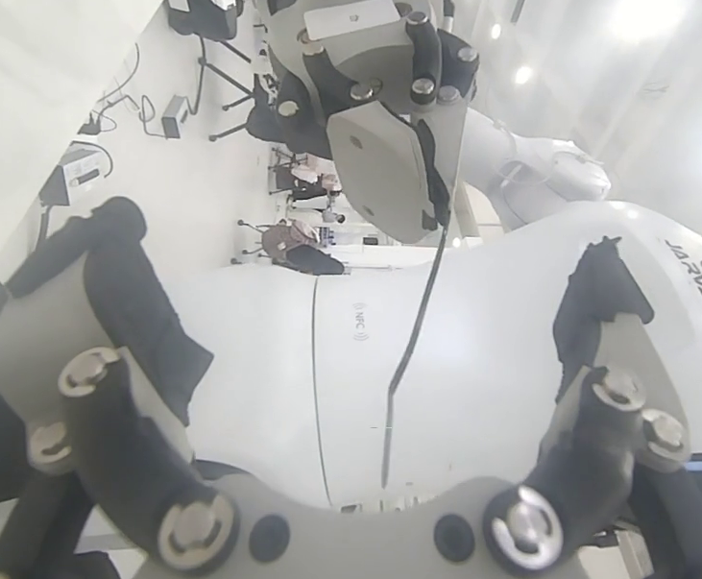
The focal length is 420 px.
- closest between the strap seen at (x=415, y=325) and the surface at (x=298, y=96): the surface at (x=298, y=96)
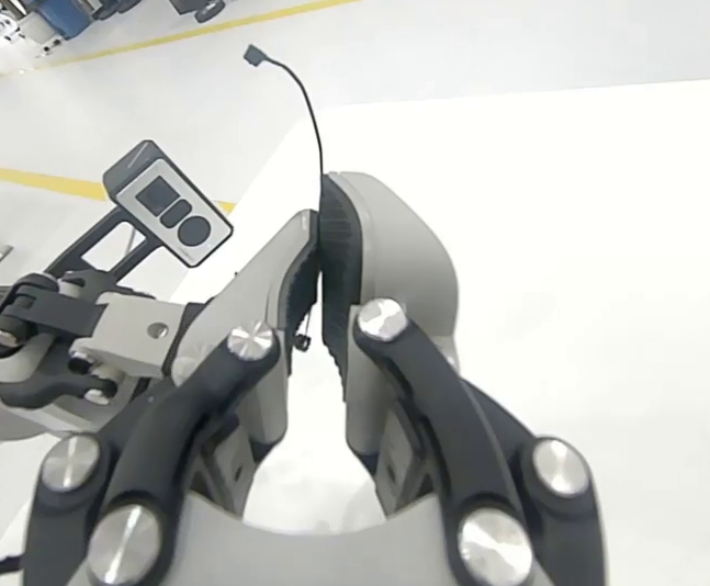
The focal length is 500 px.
- closest between the surface at (x=611, y=102) and the surface at (x=647, y=233): the surface at (x=647, y=233)
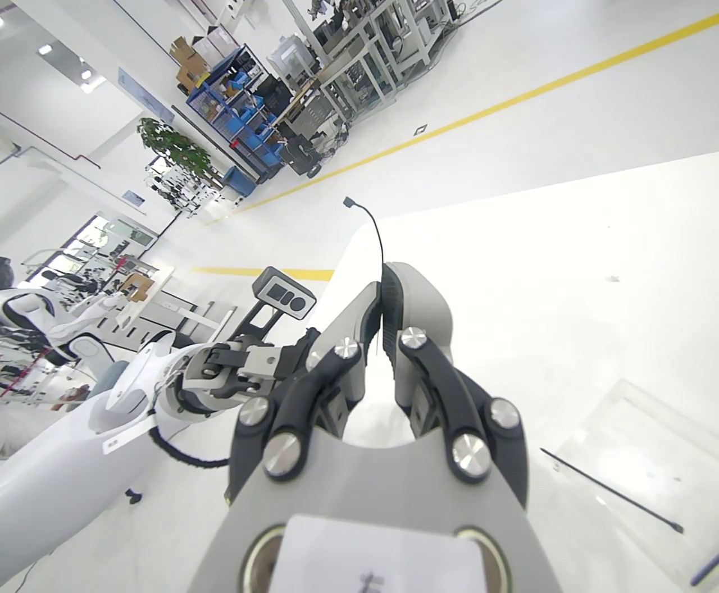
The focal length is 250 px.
- closest between the surface at (x=316, y=273) and the surface at (x=178, y=172): the surface at (x=316, y=273)
